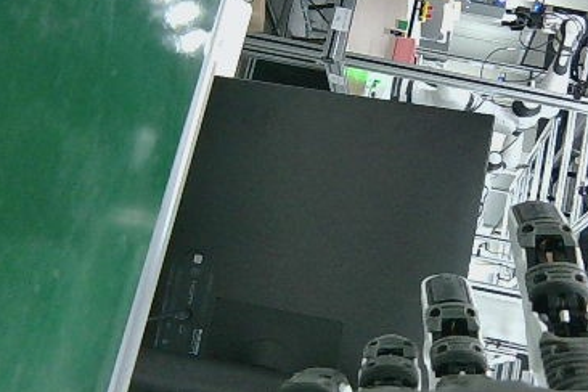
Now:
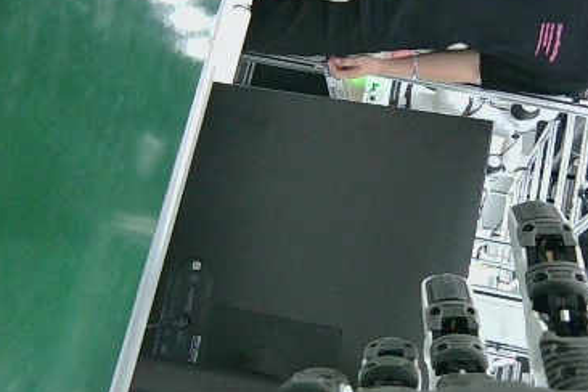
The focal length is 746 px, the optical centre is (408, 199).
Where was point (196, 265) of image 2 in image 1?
[198, 259]
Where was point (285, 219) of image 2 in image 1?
[285, 213]
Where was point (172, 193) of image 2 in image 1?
[174, 186]
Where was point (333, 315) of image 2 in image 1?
[333, 309]
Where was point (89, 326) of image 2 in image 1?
[90, 316]
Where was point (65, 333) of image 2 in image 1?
[67, 322]
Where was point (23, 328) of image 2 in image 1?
[26, 316]
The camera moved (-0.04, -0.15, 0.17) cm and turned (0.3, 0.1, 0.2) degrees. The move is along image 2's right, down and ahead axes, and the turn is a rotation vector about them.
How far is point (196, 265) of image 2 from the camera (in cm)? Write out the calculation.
In image 1: (198, 259)
Lens distortion: small
Without the rotation = (198, 259) rotated by (-0.3, -0.1, -0.2) degrees = (197, 264)
Parallax in x = 197 - 196 = 1 px, too small to triangulate
Estimated depth ≈ 68.8 cm
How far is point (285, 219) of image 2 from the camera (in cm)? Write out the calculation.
In image 1: (285, 213)
Lens distortion: small
Without the rotation = (285, 213) rotated by (-0.3, -0.1, -0.2) degrees = (284, 217)
Parallax in y = 217 - 219 = -2 px, too small to triangulate
Estimated depth ≈ 68.4 cm
